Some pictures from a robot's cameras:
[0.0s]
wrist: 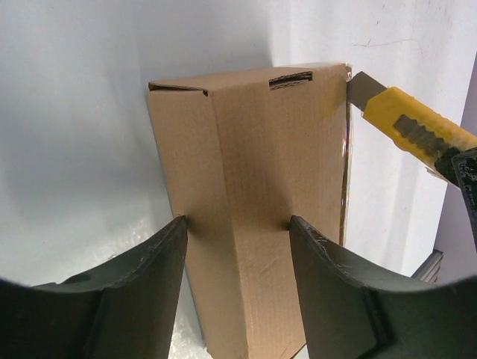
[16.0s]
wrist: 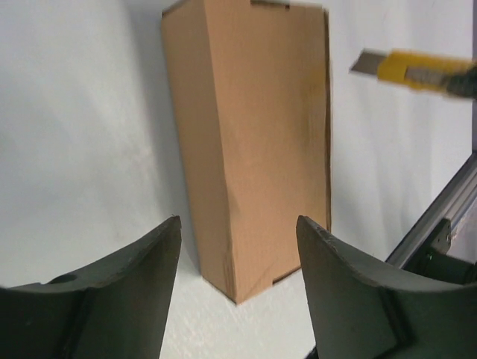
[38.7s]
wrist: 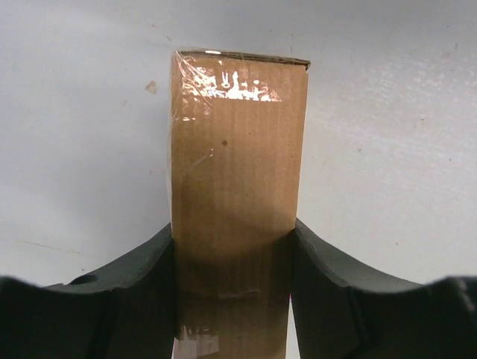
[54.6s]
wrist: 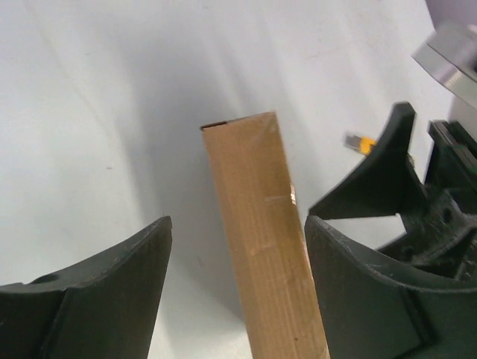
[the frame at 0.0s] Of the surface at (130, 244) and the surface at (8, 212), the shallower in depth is the surface at (8, 212).
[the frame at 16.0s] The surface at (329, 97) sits 20 centimetres from the camera.
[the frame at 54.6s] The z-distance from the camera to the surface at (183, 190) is 26 centimetres.
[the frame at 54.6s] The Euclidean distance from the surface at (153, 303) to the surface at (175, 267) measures 13 centimetres.
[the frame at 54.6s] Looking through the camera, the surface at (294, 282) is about 19 centimetres away.
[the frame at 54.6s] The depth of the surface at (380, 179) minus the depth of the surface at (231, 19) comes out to -6 centimetres.
